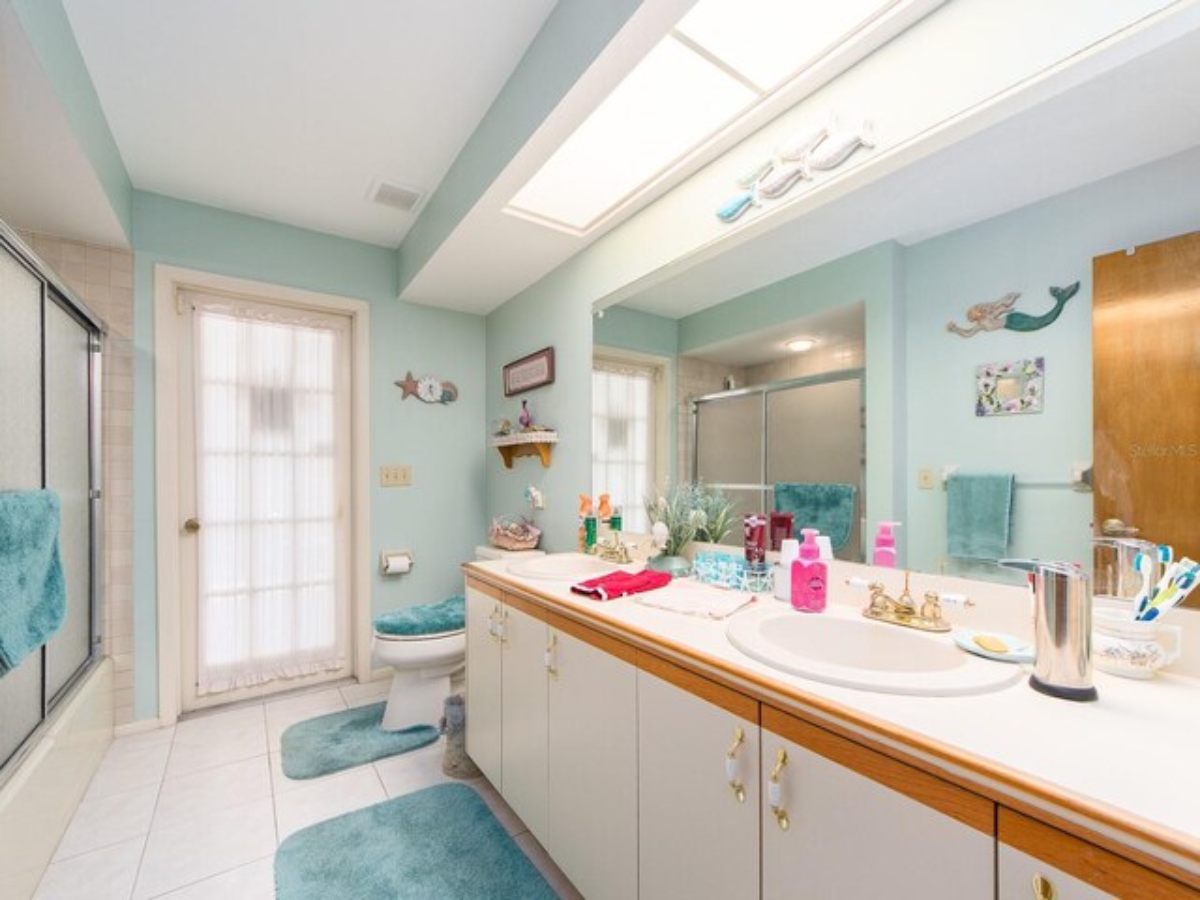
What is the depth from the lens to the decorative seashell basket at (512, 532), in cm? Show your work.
Opposite edges: (488, 534), (541, 534)
Actual span parallel to the image plane ≈ 26.0 cm
Apparent span = 541 - 488 = 53 px
Focal length ≈ 530 px
Depth = focal length × actual span / apparent span = 530 × 26.0 / 53 = 260.0 cm
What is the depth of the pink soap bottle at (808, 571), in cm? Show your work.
Opposite edges: (808, 529), (808, 612)
Actual span parallel to the image plane ≈ 19.8 cm
Apparent span = 612 - 529 = 83 px
Depth = focal length × actual span / apparent span = 530 × 19.8 / 83 = 126.4 cm
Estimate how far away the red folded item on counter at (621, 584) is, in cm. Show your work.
Opposite edges: (571, 592), (670, 573)
Actual span parallel to the image plane ≈ 29.0 cm
Apparent span = √((670 - 571)² + (592 - 573)²) = 101 px
Depth = focal length × actual span / apparent span = 530 × 29.0 / 101 = 152.2 cm
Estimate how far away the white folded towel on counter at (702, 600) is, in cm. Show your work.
Opposite edges: (636, 596), (738, 612)
Actual span parallel to the image plane ≈ 26.8 cm
Apparent span = √((738 - 636)² + (612 - 596)²) = 103 px
Depth = focal length × actual span / apparent span = 530 × 26.8 / 103 = 137.9 cm
